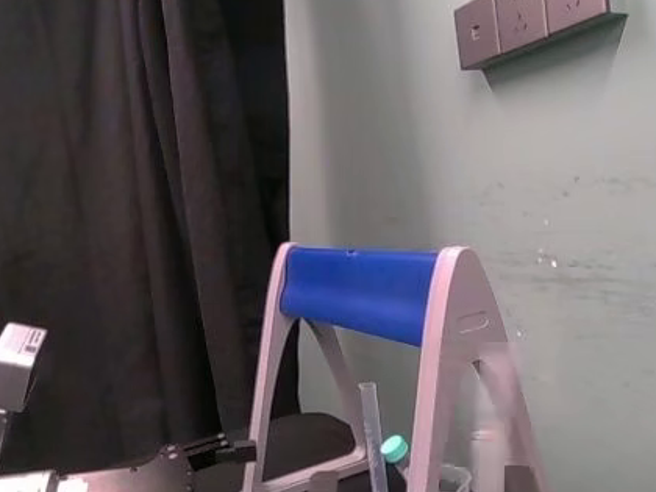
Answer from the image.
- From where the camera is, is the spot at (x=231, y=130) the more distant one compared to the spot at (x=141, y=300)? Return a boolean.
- false
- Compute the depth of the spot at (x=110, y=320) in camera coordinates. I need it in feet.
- It's 4.1 feet away.
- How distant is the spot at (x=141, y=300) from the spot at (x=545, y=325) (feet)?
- About 2.5 feet.
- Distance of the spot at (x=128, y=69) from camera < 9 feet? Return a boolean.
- true
